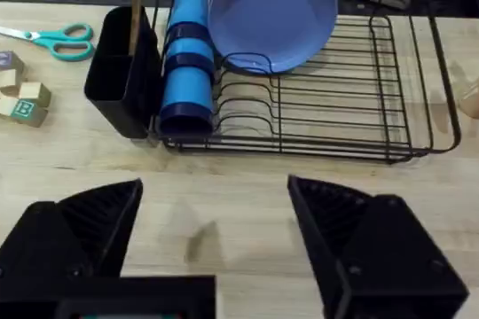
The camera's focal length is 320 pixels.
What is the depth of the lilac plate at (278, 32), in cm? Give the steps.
Physical size ≈ 17.0 cm
Opposite edges: (211, 37), (328, 37)
Apparent size = 328 − 211 = 117 px
Depth = focal length × physical size / apparent size = 320 × 17.0 / 117 = 46.5 cm
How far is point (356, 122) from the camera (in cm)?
51.0
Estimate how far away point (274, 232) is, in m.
0.451
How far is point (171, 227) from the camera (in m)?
0.455
